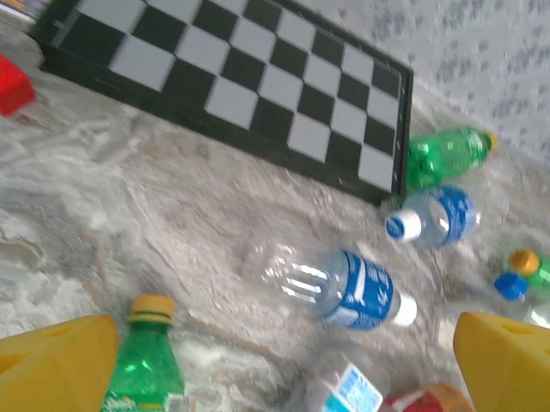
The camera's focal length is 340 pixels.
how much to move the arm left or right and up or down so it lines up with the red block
The in-plane displacement between the gripper axis and the red block amounts to 20.0 cm left and 4.4 cm up.

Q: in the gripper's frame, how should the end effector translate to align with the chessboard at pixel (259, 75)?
The gripper is lined up with the chessboard once it moves 2.4 cm left and 4.6 cm up.

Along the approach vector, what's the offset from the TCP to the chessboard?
Ignoring sideways offset, the chessboard is ahead of the fingertips along the gripper's pointing direction by 27.6 cm.

